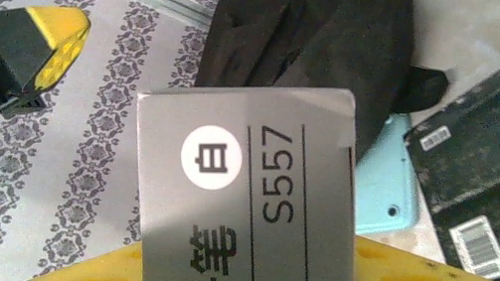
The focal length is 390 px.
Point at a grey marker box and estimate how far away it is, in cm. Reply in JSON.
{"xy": [247, 169], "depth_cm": 6.4}
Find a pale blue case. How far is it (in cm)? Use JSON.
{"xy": [386, 175], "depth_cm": 35.7}
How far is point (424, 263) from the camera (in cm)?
7.3
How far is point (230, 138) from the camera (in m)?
0.065
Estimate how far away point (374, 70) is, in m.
0.353
